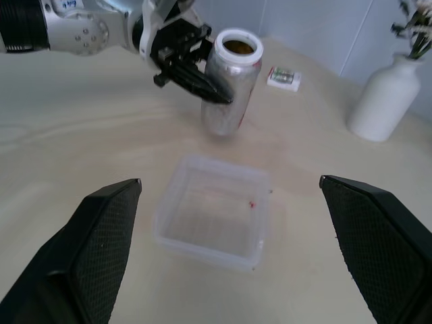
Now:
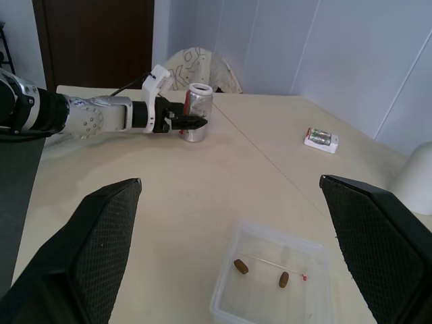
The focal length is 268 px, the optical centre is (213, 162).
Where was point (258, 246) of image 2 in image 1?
[209, 180]
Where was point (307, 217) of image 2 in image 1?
[261, 151]
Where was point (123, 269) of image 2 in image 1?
on the gripper
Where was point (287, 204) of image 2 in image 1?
[243, 141]
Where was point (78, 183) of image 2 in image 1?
[21, 136]
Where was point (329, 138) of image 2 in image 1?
[292, 76]
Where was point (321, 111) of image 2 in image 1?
[288, 51]
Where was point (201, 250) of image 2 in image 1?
[149, 188]
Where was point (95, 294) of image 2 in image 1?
on the gripper
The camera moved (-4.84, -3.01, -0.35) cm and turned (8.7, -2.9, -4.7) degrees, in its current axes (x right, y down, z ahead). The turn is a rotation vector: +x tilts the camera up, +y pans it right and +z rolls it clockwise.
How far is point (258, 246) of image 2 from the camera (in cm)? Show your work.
Same point in image 1: (209, 180)
Lens distortion: small
Corrected for the turn = (209, 180) rotated by (-8.7, 2.9, 4.7) degrees = (219, 222)
Parallax in x = 219 - 258 = -39 px
Pixels from centre = 219 - 213 = 6 px
Depth = (focal length * move right - pixels from centre * move ahead) / parallax = (268 * (-4.84) - 6 * (-0.35)) / (-39) = (-1297.12 - (-2.1)) / (-39) = -1295.02 / (-39) = 33.2 cm
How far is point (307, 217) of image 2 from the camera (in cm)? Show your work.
Same point in image 1: (261, 151)
Lens distortion: small
Corrected for the turn = (261, 151) rotated by (-8.7, 2.9, 4.7) degrees = (275, 197)
Parallax in x = 275 - 307 = -32 px
Pixels from centre = 275 - 213 = 62 px
Depth = (focal length * move right - pixels from centre * move ahead) / parallax = (268 * (-4.84) - 62 * (-0.35)) / (-32) = (-1297.12 - (-21.7)) / (-32) = -1275.42 / (-32) = 39.9 cm
